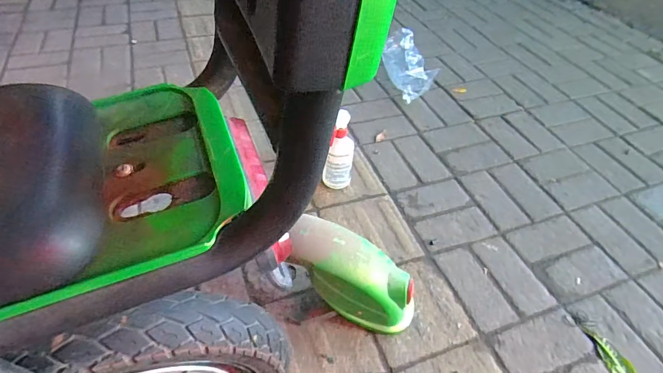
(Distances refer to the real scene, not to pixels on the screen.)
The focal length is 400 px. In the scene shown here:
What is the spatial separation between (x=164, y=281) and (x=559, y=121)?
1.382 meters

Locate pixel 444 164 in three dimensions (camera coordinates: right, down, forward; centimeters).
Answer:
(31.6, -6.3, 112.1)

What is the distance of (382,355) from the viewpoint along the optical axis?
72.8 centimetres

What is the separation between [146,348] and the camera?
12.83 inches

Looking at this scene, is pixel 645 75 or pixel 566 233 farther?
pixel 645 75

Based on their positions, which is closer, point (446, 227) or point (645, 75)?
point (446, 227)

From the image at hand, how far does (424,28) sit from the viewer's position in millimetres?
1760

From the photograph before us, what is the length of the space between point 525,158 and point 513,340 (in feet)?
1.879

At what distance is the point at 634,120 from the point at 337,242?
121.7 centimetres

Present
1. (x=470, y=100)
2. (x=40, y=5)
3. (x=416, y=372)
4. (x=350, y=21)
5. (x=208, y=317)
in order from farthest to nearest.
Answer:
(x=40, y=5) > (x=470, y=100) > (x=416, y=372) > (x=208, y=317) > (x=350, y=21)

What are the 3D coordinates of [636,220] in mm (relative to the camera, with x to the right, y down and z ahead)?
(775, 85, 1024)

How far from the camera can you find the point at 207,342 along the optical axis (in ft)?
1.170

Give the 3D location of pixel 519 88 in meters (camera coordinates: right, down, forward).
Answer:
(0.654, -0.339, 1.392)

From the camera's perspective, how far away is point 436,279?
0.851 meters

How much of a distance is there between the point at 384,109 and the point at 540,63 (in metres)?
0.756

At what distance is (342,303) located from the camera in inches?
27.69

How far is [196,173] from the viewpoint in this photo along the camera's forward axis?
220mm

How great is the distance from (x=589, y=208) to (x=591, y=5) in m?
1.517

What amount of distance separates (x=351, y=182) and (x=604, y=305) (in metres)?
0.611

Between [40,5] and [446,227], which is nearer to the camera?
[446,227]

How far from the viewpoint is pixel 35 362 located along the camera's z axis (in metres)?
0.298

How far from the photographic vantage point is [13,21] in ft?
5.095

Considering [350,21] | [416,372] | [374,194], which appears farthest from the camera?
[374,194]
